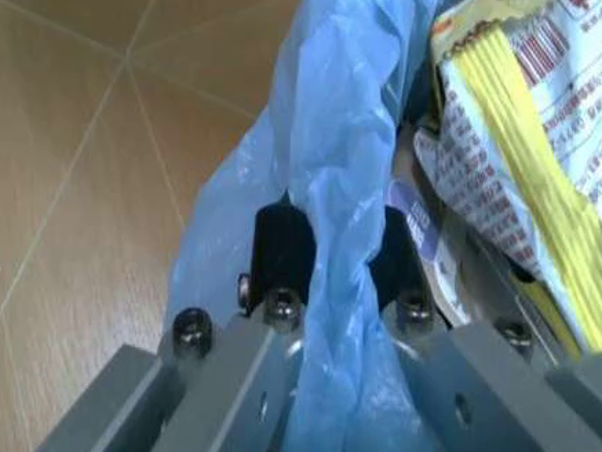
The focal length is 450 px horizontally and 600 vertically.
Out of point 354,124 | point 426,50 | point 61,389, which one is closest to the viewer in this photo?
point 354,124

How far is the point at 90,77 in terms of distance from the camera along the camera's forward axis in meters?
0.401

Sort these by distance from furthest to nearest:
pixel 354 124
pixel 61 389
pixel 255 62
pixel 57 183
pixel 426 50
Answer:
pixel 255 62
pixel 57 183
pixel 61 389
pixel 426 50
pixel 354 124

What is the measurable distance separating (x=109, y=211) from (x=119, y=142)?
0.050 meters

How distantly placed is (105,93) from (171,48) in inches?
2.78

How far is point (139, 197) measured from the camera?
37.6 cm

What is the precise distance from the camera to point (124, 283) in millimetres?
353

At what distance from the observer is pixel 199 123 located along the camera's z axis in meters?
0.408

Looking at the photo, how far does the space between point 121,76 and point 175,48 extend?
5.5cm

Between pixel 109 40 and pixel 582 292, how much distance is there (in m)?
0.428

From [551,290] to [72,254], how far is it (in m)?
0.347

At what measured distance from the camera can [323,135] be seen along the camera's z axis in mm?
96

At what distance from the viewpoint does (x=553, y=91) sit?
0.325 feet

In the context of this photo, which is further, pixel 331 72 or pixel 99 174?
pixel 99 174

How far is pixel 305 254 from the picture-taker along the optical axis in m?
0.100

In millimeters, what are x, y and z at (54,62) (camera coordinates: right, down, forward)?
(-228, -113, 399)

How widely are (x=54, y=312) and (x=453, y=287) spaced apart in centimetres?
31.6

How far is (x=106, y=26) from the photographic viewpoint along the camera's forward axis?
421mm

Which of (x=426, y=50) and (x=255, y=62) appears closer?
(x=426, y=50)

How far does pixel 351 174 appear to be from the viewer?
91 millimetres

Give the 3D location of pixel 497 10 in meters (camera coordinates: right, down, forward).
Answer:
(0.044, -0.036, 0.099)

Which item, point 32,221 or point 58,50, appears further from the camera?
point 58,50

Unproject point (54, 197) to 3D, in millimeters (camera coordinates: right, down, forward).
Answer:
(-204, -18, 363)
